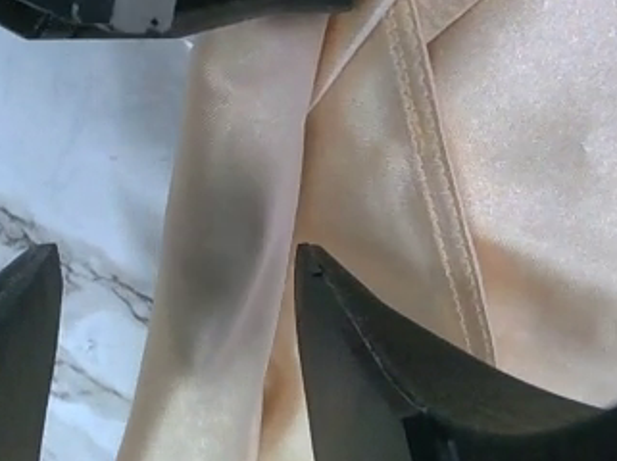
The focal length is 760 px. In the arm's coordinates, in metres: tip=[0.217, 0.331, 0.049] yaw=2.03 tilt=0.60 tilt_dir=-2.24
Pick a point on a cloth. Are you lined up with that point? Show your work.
Cloth: at (550, 137)
Going straight down, the gripper lands at: (183, 254)
Offset right in the picture ≈ 0.070 m
Offset up in the picture ≈ 0.021 m
Picture right, in the arm's axes = (cos(yaw), sin(yaw)) = (cos(2.03), sin(2.03)) = (-0.443, 0.896)
Picture up, in the arm's axes = (-sin(yaw), cos(yaw)) = (-0.896, -0.443)
Move = offset right * picture right + offset up * picture up = 0.070 * (-0.443, 0.896) + 0.021 * (-0.896, -0.443) = (-0.050, 0.053) m
Goal = tip + move = (0.217, 0.331) + (-0.050, 0.053) = (0.167, 0.384) m
Distance to move = sqrt((-0.050)^2 + 0.053^2) = 0.073 m
Lined up (within 0.02 m)? 0.073 >= 0.02, so no
